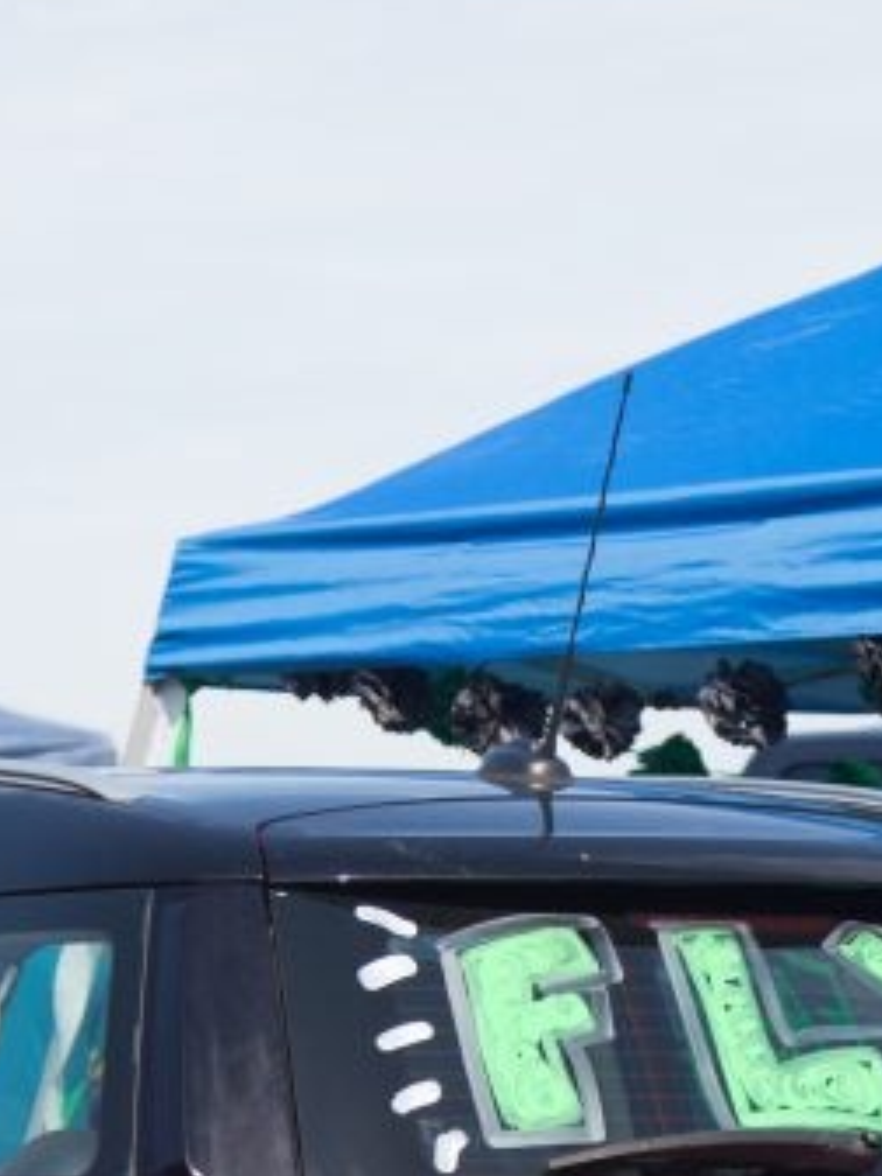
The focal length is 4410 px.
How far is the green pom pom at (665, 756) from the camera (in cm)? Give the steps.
Edge pixels: (631, 770), (709, 770)
True size ≈ 21.0 cm
Size in the image = 709 − 631 = 78 px
Depth = focal length × true size / size in the image = 4410 × 21.0 / 78 = 1187.3 cm
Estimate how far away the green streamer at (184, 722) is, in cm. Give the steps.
Edge pixels: (187, 686), (180, 768)
True size ≈ 20.6 cm
Size in the image = √((187 − 180)² + (768 − 686)²) = 82 px
Depth = focal length × true size / size in the image = 4410 × 20.6 / 82 = 1107.9 cm
